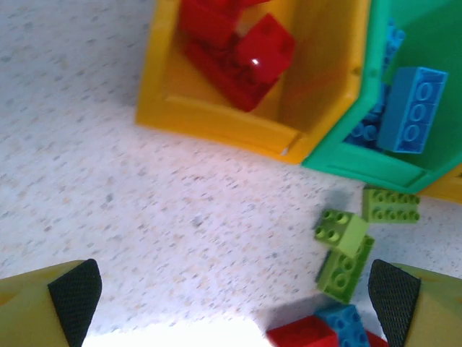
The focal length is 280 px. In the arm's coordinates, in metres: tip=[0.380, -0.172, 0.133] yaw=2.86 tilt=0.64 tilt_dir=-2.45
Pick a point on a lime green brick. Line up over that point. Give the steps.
Lime green brick: at (341, 230)
Spot straight below the gripper: (172, 226)
Offset right in the image ≈ 0.129 m
Offset up in the image ≈ -0.005 m
Image right, in the arm's axes = (cos(yaw), sin(yaw)) = (cos(2.86), sin(2.86)) = (-0.961, 0.278)
Image up, in the arm's axes = (-sin(yaw), cos(yaw)) = (-0.278, -0.961)
Move = offset right · image right + offset up · image up = 0.129 · (-0.961, 0.278) + (-0.005) · (-0.278, -0.961) = (-0.123, 0.041) m
Goal = tip + move = (0.380, -0.172) + (-0.123, 0.041) = (0.257, -0.131) m
Length of the move = √((-0.123)² + 0.041²) = 0.130 m
Lined up before moving (within 0.02 m)? 0.130 ≥ 0.02, so no
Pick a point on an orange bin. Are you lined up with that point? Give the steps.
Orange bin: at (320, 87)
Spot straight below the gripper: (172, 226)
Offset right in the image ≈ 0.087 m
Offset up in the image ≈ 0.097 m
Image right, in the arm's axes = (cos(yaw), sin(yaw)) = (cos(2.86), sin(2.86)) = (-0.961, 0.278)
Image up, in the arm's axes = (-sin(yaw), cos(yaw)) = (-0.278, -0.961)
Move = offset right · image right + offset up · image up = 0.087 · (-0.961, 0.278) + 0.097 · (-0.278, -0.961) = (-0.111, -0.069) m
Goal = tip + move = (0.380, -0.172) + (-0.111, -0.069) = (0.269, -0.241) m
Length of the move = √((-0.111)² + (-0.069)²) = 0.131 m
Lined up (within 0.02 m)? 0.131 ≥ 0.02, so no
